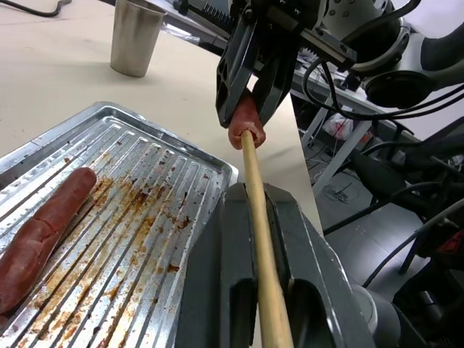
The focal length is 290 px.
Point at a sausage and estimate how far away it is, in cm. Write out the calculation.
Position in the image: (23, 261)
Endpoints: (21, 227), (54, 247)
Apparent span = √((54 - 21)² + (247 - 227)²) = 39 px
Real span ≈ 1.8 cm
Depth = focal length × real span / apparent span = 290 × 1.8 / 39 = 13.4 cm
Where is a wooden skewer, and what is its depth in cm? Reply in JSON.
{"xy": [270, 297], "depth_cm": 5.8}
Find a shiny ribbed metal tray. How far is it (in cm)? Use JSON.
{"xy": [109, 290], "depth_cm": 15.1}
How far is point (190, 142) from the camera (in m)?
0.292
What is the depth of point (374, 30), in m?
0.261
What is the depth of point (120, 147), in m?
0.249
